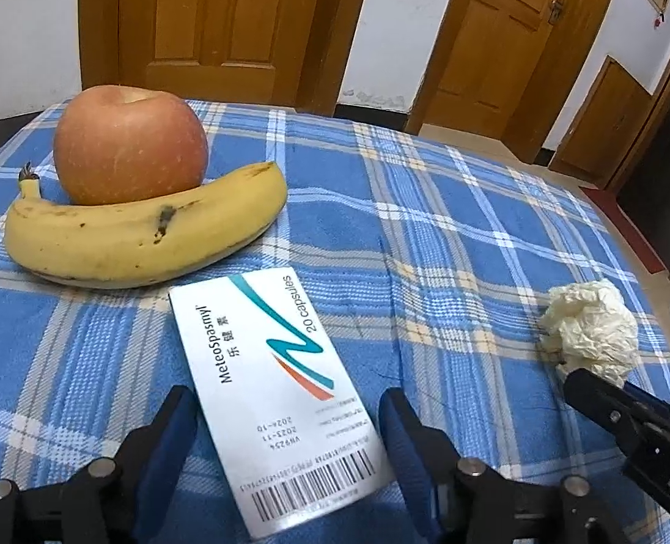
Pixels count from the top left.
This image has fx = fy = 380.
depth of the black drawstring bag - Black drawstring bag not found
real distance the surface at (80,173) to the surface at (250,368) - 11cm
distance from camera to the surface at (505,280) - 21cm
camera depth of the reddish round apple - 13cm
